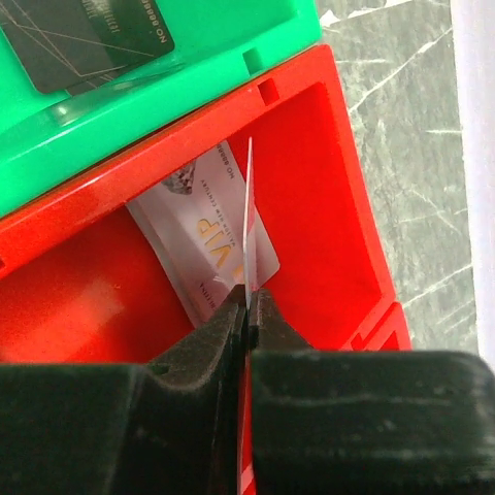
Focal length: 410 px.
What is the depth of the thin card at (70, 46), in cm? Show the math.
True size ≈ 6.4 cm
Edges: (11, 46), (173, 46)
Apparent size = 173 - 11 = 162 px
Depth = focal length × true size / apparent size = 410 × 6.4 / 162 = 16.2 cm
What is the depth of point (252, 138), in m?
0.183
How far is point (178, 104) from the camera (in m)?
0.108
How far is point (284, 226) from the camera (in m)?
0.209
